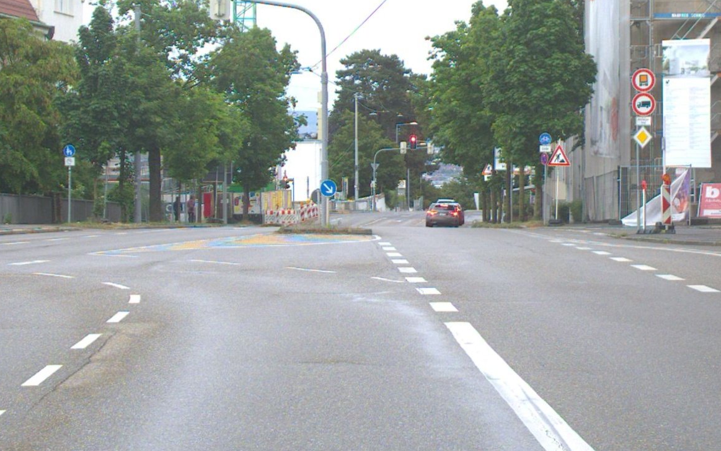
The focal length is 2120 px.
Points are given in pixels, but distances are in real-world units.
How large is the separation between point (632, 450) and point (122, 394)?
13.5 ft

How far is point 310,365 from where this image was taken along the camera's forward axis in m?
16.1

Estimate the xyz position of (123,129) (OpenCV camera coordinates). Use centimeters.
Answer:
(-870, -348, 7792)

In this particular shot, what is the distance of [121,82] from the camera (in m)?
77.4

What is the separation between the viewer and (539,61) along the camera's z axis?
75.5 meters

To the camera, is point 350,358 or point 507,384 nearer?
point 507,384

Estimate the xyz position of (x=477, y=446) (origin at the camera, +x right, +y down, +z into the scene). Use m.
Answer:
(0.64, 1.19, 11.56)

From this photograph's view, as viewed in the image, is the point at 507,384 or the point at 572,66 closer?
the point at 507,384

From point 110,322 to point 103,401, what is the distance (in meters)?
6.97

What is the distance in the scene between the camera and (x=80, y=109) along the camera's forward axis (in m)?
77.7

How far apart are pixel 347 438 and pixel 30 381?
3.78 m

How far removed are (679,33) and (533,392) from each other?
64.7 meters

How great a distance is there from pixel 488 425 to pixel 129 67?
216 feet

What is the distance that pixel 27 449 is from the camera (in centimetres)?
1144

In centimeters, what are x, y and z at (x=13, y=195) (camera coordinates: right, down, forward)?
(-1235, -107, 7548)

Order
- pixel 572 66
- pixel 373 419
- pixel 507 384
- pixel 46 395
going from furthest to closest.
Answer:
1. pixel 572 66
2. pixel 507 384
3. pixel 46 395
4. pixel 373 419

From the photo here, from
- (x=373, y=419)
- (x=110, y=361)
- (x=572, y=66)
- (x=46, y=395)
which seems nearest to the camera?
(x=373, y=419)

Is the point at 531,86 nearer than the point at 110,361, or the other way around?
the point at 110,361

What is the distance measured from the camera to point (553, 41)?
76081 mm

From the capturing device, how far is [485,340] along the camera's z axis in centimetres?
1868

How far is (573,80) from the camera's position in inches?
2983

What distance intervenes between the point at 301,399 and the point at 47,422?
1940 millimetres

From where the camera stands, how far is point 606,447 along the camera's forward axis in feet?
37.7
